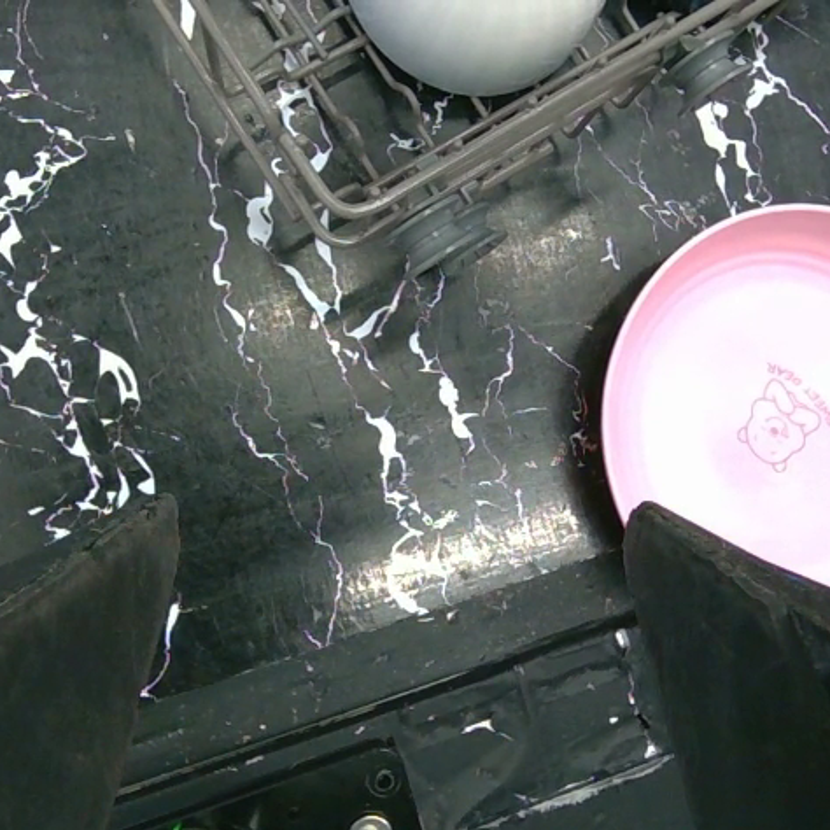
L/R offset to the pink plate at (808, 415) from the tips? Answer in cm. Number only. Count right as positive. +19.1
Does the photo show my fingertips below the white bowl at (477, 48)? yes
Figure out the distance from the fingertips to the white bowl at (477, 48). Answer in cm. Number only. 22.7
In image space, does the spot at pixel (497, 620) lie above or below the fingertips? below
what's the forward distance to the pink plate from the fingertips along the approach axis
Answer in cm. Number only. 15.1
